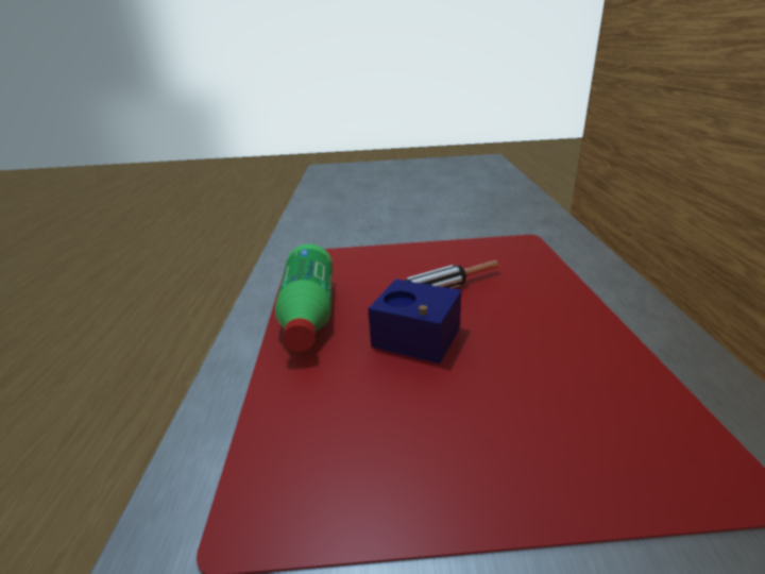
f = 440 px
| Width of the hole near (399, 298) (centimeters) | 3.3 cm |
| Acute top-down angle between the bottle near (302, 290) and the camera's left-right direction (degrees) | 85 deg |
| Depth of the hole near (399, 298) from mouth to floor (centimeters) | 0.8 cm |
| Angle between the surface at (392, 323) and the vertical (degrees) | 0 deg |
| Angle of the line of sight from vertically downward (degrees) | 61 deg |
